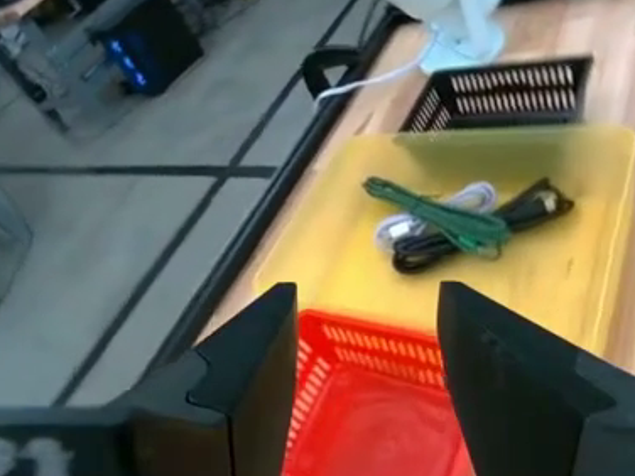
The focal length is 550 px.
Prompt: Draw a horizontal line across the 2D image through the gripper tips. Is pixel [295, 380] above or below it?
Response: below

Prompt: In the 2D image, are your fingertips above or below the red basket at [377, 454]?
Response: above

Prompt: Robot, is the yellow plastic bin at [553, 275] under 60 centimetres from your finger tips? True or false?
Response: true

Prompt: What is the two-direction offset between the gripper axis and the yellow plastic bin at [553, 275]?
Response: 15.7 centimetres to the right, 12.4 centimetres down

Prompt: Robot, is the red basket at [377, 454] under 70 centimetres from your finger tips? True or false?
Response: true

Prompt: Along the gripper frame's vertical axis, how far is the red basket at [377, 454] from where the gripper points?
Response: 21.7 centimetres down

